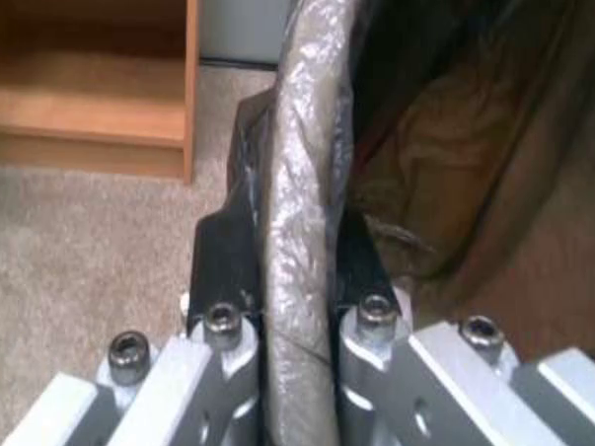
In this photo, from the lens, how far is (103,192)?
741 mm

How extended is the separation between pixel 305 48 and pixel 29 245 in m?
0.671

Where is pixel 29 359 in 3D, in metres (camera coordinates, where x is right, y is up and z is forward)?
(-0.332, -0.128, 0.554)

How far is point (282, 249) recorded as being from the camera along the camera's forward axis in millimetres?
105

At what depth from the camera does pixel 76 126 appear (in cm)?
71.6

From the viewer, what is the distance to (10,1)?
859 mm

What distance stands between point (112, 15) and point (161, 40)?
4.70 inches

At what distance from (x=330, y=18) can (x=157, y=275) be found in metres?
0.600

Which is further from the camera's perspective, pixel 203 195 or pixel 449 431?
pixel 203 195

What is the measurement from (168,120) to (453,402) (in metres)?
0.744

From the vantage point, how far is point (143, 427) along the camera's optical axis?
0.075 m

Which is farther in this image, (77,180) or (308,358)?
(77,180)

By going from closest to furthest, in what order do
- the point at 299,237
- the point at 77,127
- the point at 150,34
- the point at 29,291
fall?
the point at 299,237
the point at 29,291
the point at 77,127
the point at 150,34

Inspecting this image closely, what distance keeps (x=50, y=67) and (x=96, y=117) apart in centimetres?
15.0

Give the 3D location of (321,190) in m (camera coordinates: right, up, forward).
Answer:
(0.005, 0.006, 0.110)

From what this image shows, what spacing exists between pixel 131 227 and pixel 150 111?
0.536 feet

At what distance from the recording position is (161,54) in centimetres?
88.9

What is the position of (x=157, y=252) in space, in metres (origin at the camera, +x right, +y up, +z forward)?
(-0.211, -0.033, 0.694)

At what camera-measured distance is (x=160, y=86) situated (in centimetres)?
82.7

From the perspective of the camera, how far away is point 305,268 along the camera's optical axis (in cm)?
10.5

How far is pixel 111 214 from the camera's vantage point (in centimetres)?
71.7

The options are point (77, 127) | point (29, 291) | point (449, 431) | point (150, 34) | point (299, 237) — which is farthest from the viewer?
point (150, 34)

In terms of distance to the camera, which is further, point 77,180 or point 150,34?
point 150,34
